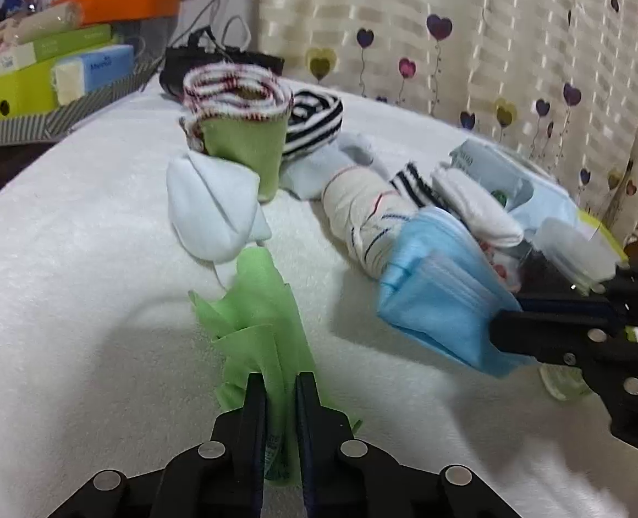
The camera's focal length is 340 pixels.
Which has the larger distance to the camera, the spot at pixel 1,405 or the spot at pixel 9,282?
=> Of the spot at pixel 1,405 and the spot at pixel 9,282, the one farther from the camera is the spot at pixel 9,282.
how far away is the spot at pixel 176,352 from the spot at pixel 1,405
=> Measured in 3D, the distance from the spot at pixel 1,405 to the spot at pixel 176,352 is 0.091 m.
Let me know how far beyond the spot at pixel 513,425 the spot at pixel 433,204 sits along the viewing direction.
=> Along the optical axis, the spot at pixel 433,204 is offset behind the spot at pixel 513,425 by 0.087 m.
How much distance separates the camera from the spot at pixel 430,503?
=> Seen from the camera, the spot at pixel 430,503 lies at a depth of 0.059 m.
